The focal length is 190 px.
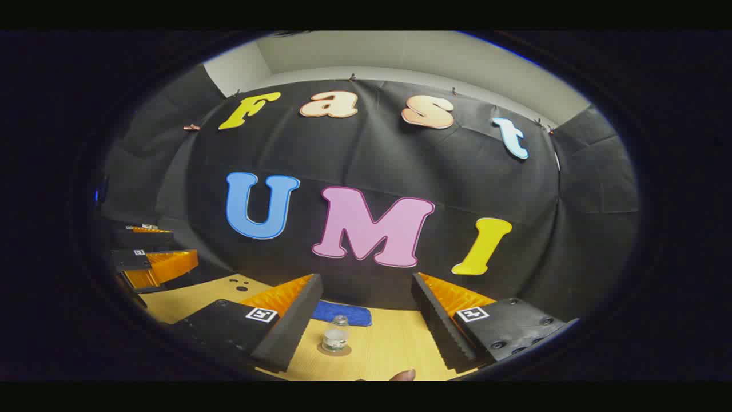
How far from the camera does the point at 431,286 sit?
0.403 ft

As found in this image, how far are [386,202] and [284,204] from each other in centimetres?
40.5

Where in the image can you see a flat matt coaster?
(345,352)

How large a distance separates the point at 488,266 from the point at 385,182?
2.066ft

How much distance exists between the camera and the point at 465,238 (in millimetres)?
693

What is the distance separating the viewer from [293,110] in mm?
738

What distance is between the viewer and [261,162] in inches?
27.87

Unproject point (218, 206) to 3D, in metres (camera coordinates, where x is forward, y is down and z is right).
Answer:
(0.652, -0.086, -0.632)

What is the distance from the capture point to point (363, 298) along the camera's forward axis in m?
0.755

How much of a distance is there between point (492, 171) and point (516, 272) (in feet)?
1.986

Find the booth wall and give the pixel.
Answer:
(572, 228)

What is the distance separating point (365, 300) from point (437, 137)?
0.856m

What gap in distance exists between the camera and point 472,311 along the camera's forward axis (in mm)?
75

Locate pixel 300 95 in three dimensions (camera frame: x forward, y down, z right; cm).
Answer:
(75.0, -78.1, -32.9)

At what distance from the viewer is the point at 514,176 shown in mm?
681

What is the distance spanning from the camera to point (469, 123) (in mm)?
702
